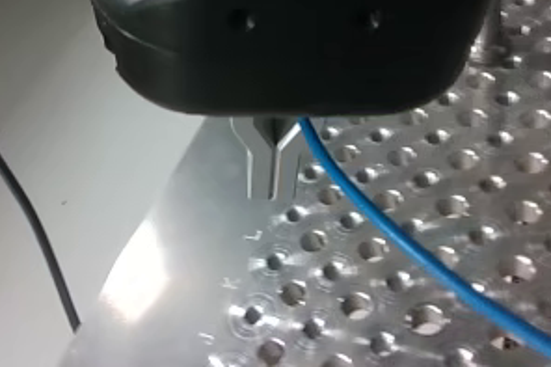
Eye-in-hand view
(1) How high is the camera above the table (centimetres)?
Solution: 15.3 cm
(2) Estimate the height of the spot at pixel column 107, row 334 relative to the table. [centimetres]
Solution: 0.0 cm
